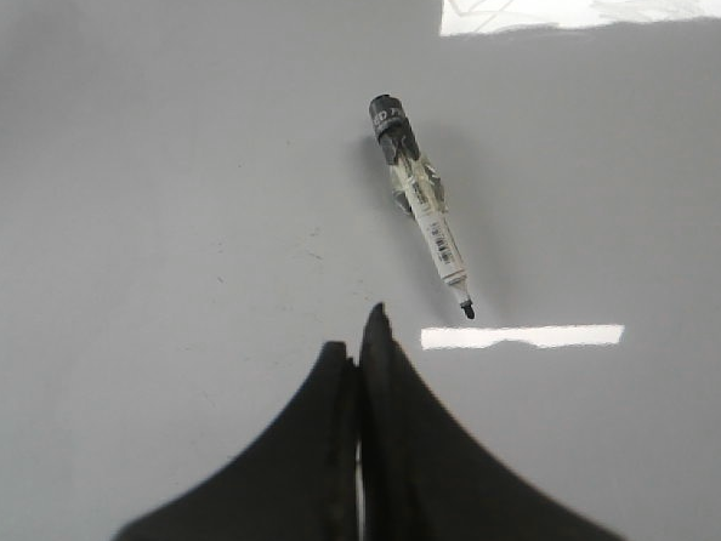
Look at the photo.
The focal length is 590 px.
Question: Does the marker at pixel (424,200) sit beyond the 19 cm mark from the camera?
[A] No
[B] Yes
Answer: [B]

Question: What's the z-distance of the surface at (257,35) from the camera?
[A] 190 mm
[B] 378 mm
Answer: [B]

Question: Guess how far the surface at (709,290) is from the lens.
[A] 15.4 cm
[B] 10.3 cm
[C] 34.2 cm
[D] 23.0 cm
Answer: [C]

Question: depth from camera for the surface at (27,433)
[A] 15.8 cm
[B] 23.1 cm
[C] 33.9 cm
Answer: [C]

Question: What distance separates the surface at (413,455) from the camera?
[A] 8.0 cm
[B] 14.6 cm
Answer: [A]

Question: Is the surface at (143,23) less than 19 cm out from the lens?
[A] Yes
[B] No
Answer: [B]

